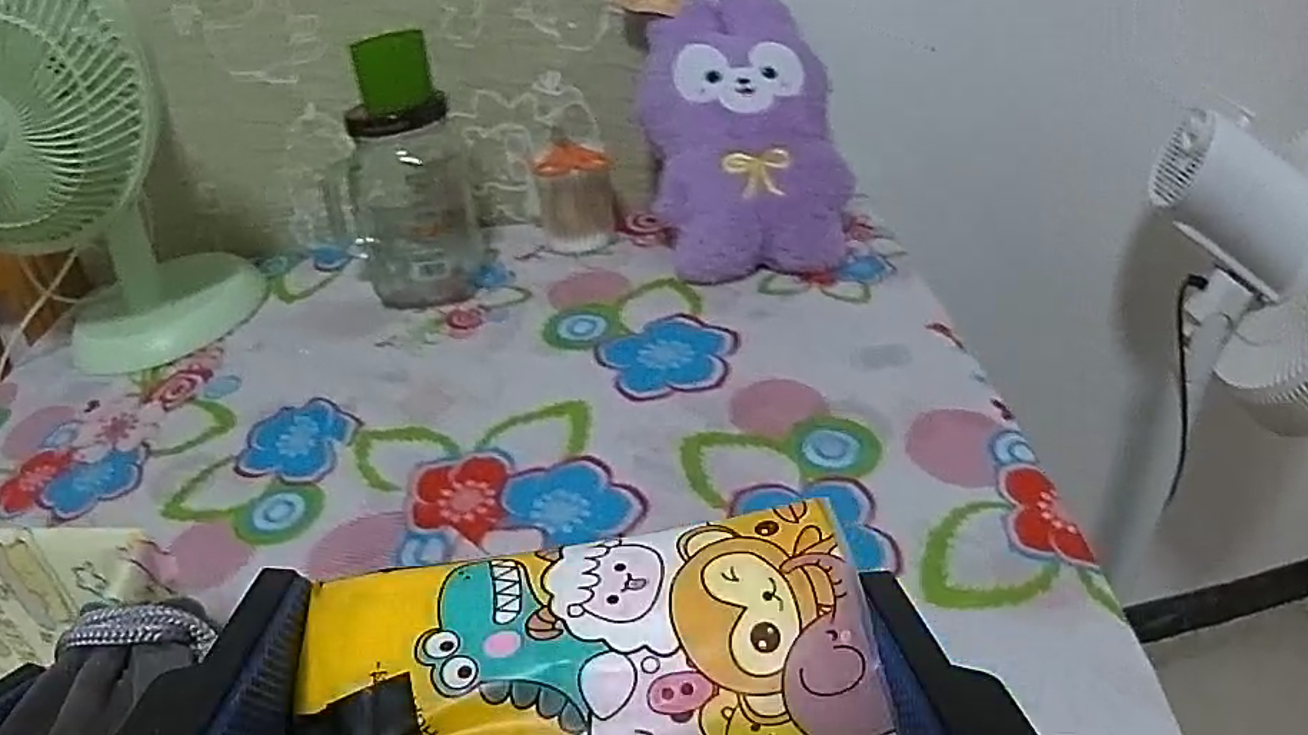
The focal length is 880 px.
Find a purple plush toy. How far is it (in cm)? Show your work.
Position in the image: (754, 186)
Edges: (658, 151), (827, 122)
Apparent size = sqrt((827 - 658)**2 + (151 - 122)**2) = 171 px
Real size ~ 12.1 cm
Distance = focal length * real size / apparent size = 880 * 12.1 / 171 = 62.3 cm
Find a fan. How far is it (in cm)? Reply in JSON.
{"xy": [15, 83], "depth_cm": 44.5}
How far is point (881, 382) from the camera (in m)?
0.466
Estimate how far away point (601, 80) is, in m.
0.680
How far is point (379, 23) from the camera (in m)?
0.656
